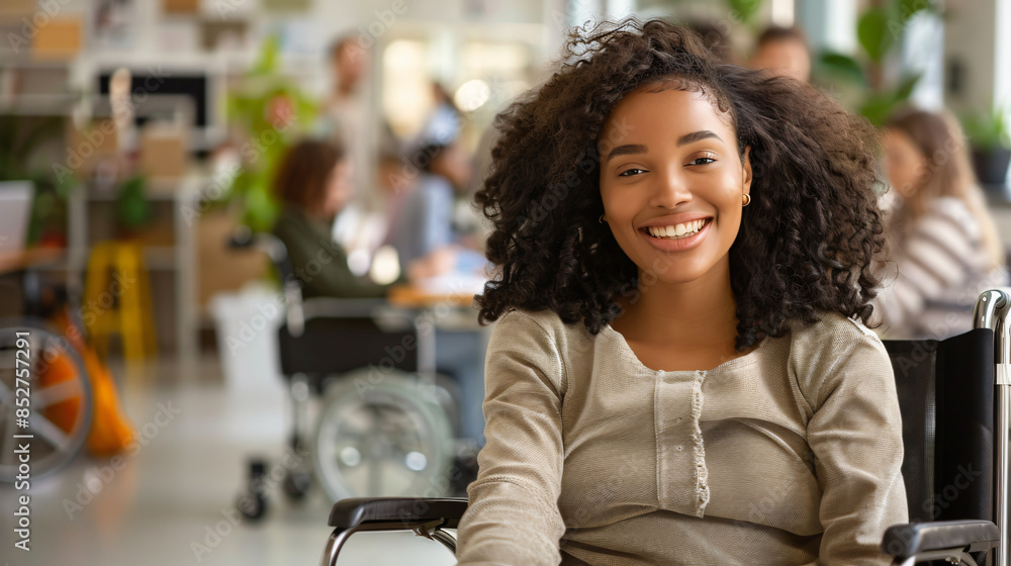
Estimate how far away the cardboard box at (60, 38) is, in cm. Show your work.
Edges: (32, 38), (82, 38)
Actual span ~ 33.7 cm
Span in the image = 82 - 32 = 50 px
Focal length ~ 990 px
Distance = focal length * actual span / span in the image = 990 * 33.7 / 50 = 667.3 cm
